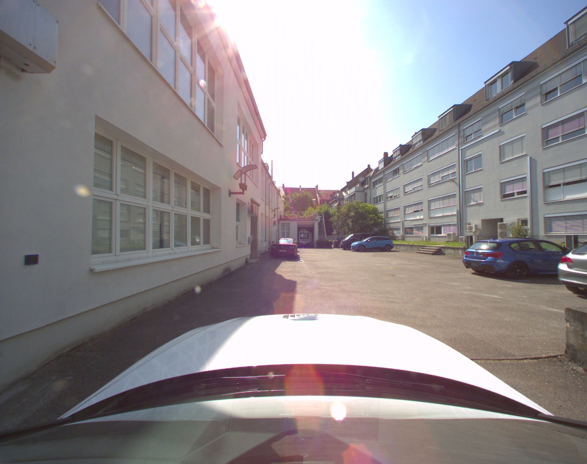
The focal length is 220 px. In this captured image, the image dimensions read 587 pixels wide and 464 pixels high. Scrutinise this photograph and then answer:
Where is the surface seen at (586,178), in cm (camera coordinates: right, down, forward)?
(1725, -308, 1309)

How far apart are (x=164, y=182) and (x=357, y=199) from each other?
142 feet

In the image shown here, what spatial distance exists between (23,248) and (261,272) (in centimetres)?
707

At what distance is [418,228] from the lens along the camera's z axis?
28.9 meters

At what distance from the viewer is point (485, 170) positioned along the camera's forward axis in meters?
19.4

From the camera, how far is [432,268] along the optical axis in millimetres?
10059

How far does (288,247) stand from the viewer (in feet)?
47.0

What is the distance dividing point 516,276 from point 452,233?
56.0 feet

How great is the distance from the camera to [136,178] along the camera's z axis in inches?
183

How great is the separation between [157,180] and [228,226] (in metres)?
3.62

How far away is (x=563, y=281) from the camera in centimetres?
547

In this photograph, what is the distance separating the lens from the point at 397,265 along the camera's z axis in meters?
11.5

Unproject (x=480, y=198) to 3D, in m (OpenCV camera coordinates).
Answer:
(16.69, -2.92, 20.02)

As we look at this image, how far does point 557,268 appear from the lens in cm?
567

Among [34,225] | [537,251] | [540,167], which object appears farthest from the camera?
[540,167]

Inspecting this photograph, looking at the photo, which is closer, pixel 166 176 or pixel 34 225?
pixel 34 225

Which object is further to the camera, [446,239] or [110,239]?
[446,239]

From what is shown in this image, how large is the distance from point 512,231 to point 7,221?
19752 millimetres

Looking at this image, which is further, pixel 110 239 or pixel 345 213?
pixel 345 213

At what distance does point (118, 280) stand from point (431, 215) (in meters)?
30.1

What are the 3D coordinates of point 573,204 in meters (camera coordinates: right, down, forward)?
(17.14, -1.61, 13.67)

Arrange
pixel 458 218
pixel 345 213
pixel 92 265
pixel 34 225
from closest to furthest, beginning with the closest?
pixel 34 225
pixel 92 265
pixel 458 218
pixel 345 213

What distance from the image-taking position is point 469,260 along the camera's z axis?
8.86m
